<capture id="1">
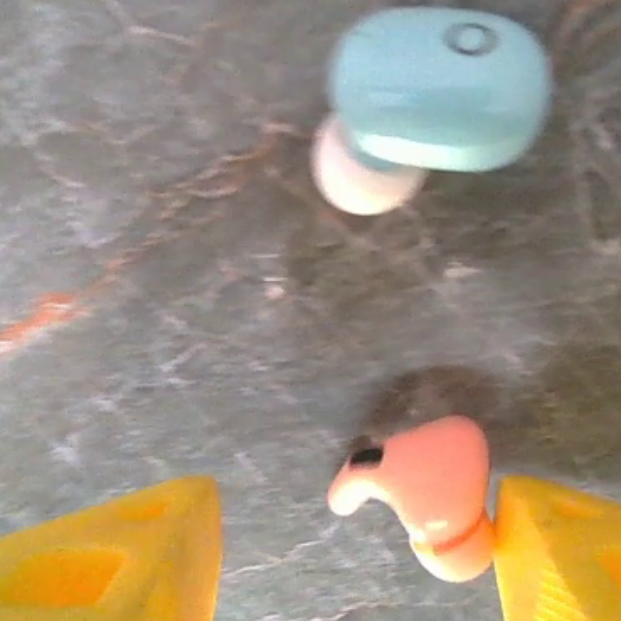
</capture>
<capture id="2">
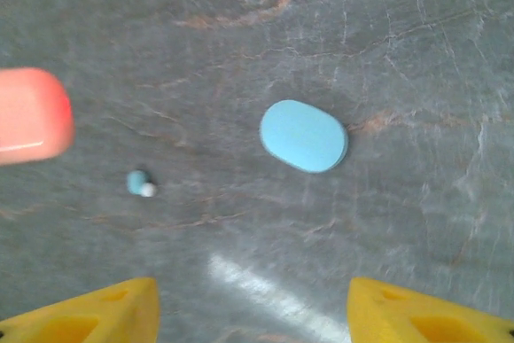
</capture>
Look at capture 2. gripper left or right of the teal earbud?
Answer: right
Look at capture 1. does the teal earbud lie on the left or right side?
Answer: right
